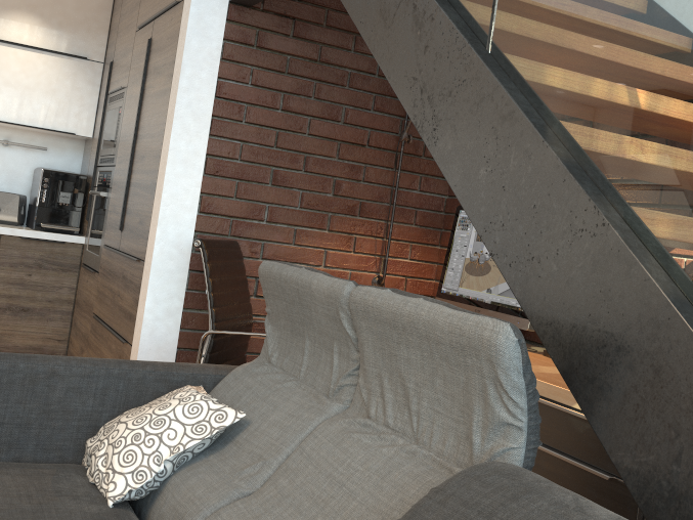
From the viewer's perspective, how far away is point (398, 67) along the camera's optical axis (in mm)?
2320

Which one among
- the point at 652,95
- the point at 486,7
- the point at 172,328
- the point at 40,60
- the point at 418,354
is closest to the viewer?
the point at 652,95

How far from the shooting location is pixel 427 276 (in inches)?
173

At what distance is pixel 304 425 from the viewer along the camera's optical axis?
82.9 inches

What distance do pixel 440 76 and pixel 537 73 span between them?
334mm

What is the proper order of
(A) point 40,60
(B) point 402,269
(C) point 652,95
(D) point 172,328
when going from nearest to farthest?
1. (C) point 652,95
2. (D) point 172,328
3. (B) point 402,269
4. (A) point 40,60

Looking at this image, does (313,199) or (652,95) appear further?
(313,199)

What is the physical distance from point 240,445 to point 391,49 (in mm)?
1077

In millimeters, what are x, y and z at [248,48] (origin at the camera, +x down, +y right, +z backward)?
(-919, -427, -3946)

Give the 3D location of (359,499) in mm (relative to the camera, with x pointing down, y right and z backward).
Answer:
(447, 26, -1733)

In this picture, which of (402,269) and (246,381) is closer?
(246,381)

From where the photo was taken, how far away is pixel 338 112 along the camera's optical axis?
4.14m

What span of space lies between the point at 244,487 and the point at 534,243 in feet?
2.83

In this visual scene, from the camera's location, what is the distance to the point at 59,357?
251 cm

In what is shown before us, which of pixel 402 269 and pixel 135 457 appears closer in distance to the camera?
pixel 135 457

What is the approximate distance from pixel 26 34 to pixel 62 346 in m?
1.87

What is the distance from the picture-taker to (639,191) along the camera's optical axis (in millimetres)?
1519

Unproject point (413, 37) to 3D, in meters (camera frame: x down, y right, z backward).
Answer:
(-0.56, 0.17, -2.27)

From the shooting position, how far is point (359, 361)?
2.11 meters

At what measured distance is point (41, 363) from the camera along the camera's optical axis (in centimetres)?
247

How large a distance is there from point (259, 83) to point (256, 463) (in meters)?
2.26

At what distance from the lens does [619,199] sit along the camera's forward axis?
1.56 metres

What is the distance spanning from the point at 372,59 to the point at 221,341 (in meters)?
1.51
